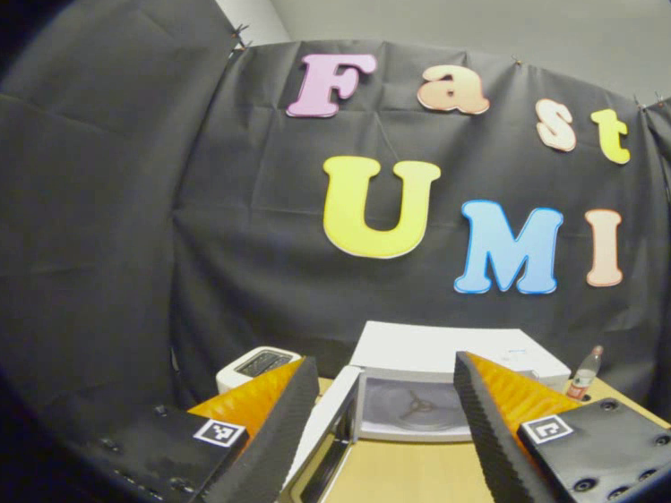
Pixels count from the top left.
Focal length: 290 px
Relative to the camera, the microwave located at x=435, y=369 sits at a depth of four hundred fifty-one millimetres.
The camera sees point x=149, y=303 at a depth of seven hundred sixty millimetres.
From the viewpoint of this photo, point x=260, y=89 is eight hundred ninety-five millimetres away.
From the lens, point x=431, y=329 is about six hundred sixty-eight millimetres away.
